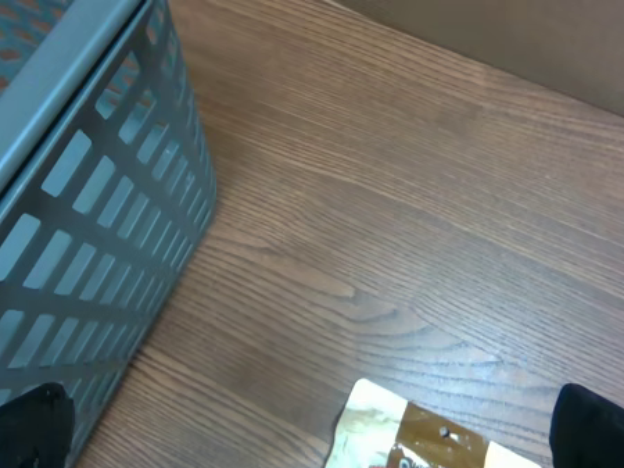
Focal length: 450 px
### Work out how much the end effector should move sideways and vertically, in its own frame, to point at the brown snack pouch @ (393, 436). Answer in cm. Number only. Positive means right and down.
[6.7, 20.9]

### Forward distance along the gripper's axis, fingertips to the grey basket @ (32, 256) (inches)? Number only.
3.7

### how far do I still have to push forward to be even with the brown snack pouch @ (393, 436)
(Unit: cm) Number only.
17.7

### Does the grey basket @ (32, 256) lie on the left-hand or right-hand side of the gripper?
left

